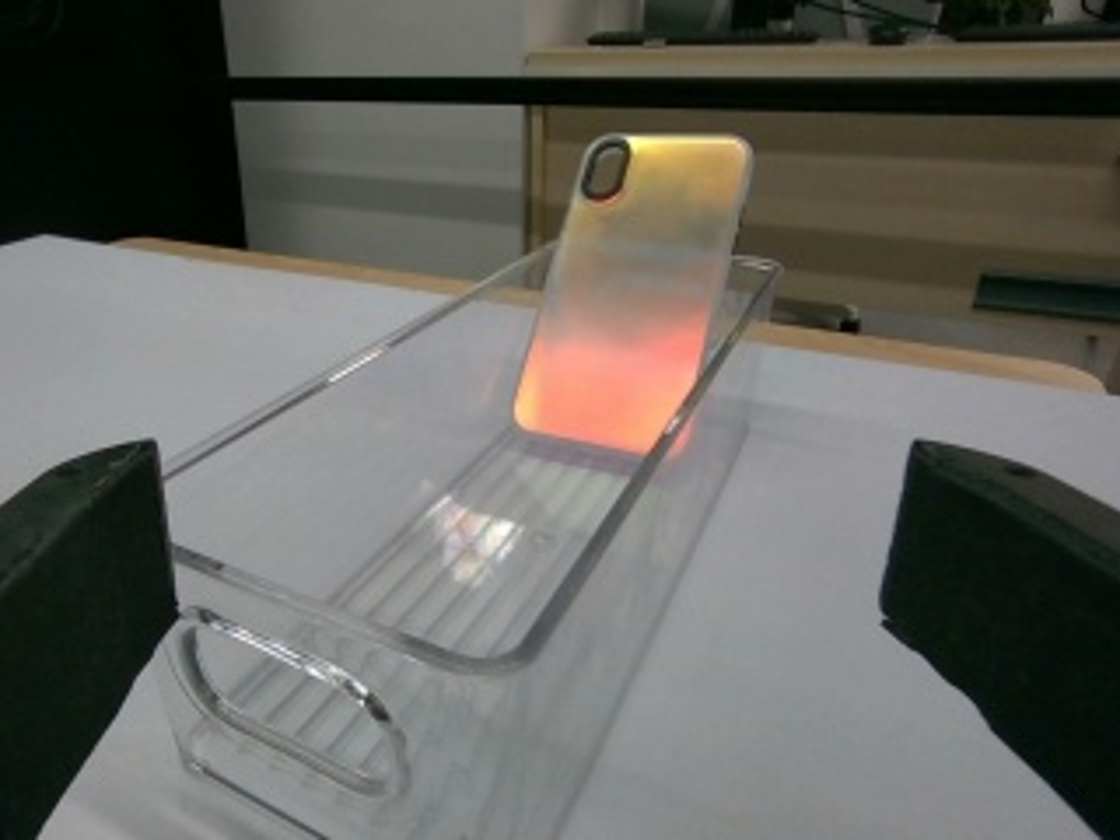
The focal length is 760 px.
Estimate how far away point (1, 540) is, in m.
0.06
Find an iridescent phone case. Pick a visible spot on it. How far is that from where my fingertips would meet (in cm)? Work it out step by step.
Where the fingertips would meet: at (516, 462), depth ≈ 11.2 cm
Iridescent phone case: at (642, 264), depth ≈ 31.7 cm
Ahead = object depth − fingertip depth = 31.7 − 11.2 = 20.5 cm
Right of the fingertips ≈ 6.8 cm
Down from the fingertips ≈ -7.1 cm
Straight-line distance = √(ahead² + right² + down²) = √(20.5² + 6.8² + (-7.1)²) = 22.7 cm
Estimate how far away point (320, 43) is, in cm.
154.2
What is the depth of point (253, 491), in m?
0.20
